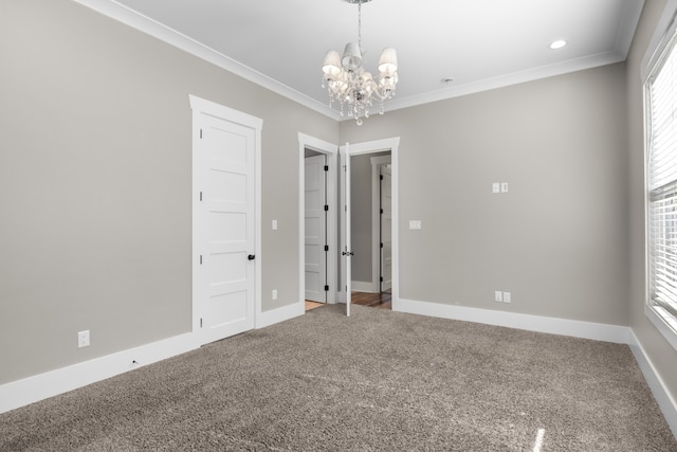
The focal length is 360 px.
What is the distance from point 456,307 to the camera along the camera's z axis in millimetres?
4559

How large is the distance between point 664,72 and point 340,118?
396 centimetres

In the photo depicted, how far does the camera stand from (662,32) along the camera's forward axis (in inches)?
84.0

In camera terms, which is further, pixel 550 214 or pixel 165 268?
pixel 550 214

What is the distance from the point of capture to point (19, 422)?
2150mm

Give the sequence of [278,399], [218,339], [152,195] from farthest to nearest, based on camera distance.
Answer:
[218,339] → [152,195] → [278,399]

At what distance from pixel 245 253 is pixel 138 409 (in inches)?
76.8

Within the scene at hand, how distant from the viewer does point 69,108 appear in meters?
2.62

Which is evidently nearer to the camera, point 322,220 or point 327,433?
point 327,433

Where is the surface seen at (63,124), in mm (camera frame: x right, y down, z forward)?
(-1999, -740, 2588)

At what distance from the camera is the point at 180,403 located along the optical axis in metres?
2.36

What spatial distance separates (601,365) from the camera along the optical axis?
299 cm

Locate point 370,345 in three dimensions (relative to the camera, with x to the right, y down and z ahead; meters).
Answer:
(0.32, 1.19, 3.54)

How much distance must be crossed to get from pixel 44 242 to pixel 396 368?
9.13ft

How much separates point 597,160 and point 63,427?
4.99 metres

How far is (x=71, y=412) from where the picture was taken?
227 cm

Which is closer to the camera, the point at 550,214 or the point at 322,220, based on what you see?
the point at 550,214

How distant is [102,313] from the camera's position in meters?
2.78

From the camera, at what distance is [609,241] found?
3.68 m

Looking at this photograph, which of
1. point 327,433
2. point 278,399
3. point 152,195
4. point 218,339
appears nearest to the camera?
point 327,433

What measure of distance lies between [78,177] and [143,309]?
118cm

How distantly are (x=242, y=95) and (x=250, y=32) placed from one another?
866 mm

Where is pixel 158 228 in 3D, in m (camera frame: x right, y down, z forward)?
(-1.61, 0.02, 3.16)
